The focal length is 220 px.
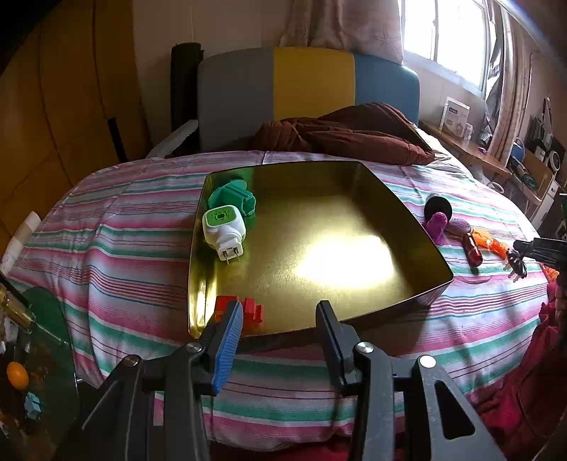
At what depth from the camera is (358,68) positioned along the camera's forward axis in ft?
2.349

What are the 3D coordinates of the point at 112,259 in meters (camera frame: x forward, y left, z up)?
(0.287, 0.277, -0.020)

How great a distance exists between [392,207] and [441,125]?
1252 millimetres

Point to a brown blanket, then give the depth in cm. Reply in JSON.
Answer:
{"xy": [355, 131], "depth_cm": 51.8}

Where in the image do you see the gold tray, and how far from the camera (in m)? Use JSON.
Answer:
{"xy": [319, 220], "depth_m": 0.329}

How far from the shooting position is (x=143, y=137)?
3.605 ft

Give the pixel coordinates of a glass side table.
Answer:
[35, 355]

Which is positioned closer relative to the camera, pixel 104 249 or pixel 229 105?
pixel 104 249

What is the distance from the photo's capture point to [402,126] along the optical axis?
1.659ft

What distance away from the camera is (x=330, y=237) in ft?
1.001

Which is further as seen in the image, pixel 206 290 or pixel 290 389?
pixel 206 290

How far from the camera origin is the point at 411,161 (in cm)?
47.0

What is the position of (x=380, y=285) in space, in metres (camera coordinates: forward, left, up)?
(0.248, -0.126, -0.047)

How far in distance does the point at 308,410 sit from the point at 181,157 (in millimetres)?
634

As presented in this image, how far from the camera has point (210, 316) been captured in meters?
0.218

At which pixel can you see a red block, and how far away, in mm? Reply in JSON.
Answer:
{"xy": [250, 310], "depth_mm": 189}

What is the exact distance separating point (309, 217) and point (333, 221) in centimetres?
3.9

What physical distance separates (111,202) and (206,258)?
14.42 inches

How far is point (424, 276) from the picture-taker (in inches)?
9.38

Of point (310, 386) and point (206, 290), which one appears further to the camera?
point (206, 290)

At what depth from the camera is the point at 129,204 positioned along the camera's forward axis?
39.1cm
